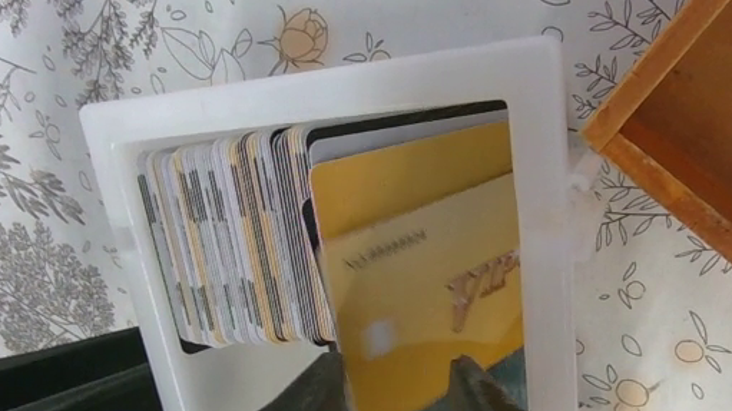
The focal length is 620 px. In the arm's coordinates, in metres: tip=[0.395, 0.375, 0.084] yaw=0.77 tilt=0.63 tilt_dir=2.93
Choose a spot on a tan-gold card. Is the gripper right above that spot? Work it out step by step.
Tan-gold card: at (423, 269)
Where the gripper would land: (405, 354)
Gap right in the image ≈ 0.002 m
Gap up in the image ≈ 0.021 m
Image right, in the arm's axes = (cos(yaw), sin(yaw)) = (cos(0.77), sin(0.77)) = (0.718, 0.696)
Image up, in the arm's axes = (-sin(yaw), cos(yaw)) = (-0.696, 0.718)
Move = gap right · image right + gap up · image up = 0.002 · (0.718, 0.696) + 0.021 · (-0.696, 0.718) = (-0.013, 0.016) m
Target = tip + move = (0.395, 0.375) + (-0.013, 0.016) = (0.382, 0.391) m
Distance to move = √((-0.013)² + 0.016²) = 0.021 m
Lined up (within 0.02 m)? 0.021 ≥ 0.02, so no
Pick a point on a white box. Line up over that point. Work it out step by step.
White box: at (108, 198)
Where the gripper would land: (405, 354)
Gap right in the image ≈ -0.081 m
Gap up in the image ≈ 0.036 m
Image right, in the arm's axes = (cos(yaw), sin(yaw)) = (cos(0.77), sin(0.77)) = (0.718, 0.696)
Image up, in the arm's axes = (-sin(yaw), cos(yaw)) = (-0.696, 0.718)
Move = gap right · image right + gap up · image up = -0.081 · (0.718, 0.696) + 0.036 · (-0.696, 0.718) = (-0.083, -0.031) m
Target = tip + move = (0.395, 0.375) + (-0.083, -0.031) = (0.312, 0.344) m
Distance to move = √((-0.083)² + (-0.031)²) = 0.089 m
Already lined up (within 0.02 m)? 0.089 ≥ 0.02, so no
